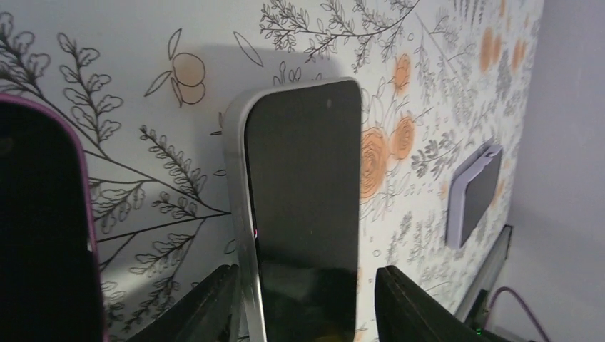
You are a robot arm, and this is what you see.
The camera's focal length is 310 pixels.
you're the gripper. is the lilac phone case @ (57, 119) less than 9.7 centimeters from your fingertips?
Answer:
yes
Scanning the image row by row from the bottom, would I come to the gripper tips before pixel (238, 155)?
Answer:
yes
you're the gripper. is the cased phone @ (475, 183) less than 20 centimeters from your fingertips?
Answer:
no
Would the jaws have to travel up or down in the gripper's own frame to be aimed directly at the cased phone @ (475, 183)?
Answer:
down
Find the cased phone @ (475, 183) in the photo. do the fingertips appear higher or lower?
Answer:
lower
